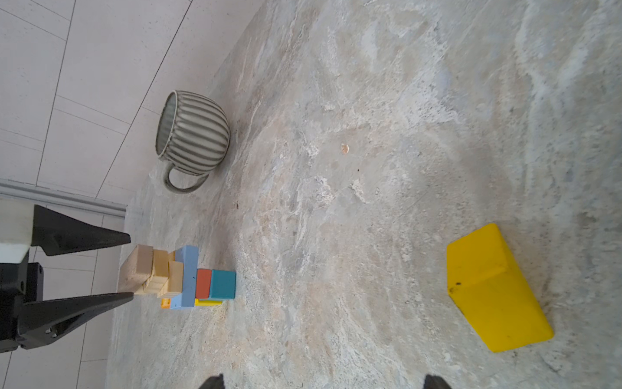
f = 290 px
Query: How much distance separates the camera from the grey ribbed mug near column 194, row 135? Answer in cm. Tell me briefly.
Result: It's about 38.6 centimetres away.
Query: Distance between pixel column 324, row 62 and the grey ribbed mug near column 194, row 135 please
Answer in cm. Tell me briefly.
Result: They're about 18.6 centimetres apart.
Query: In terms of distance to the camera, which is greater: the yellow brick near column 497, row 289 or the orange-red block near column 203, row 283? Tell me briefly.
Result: My answer is the orange-red block.
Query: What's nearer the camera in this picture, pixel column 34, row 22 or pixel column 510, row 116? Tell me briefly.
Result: Pixel column 510, row 116 is in front.
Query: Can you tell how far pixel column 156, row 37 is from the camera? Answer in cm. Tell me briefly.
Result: It's 51.5 centimetres away.
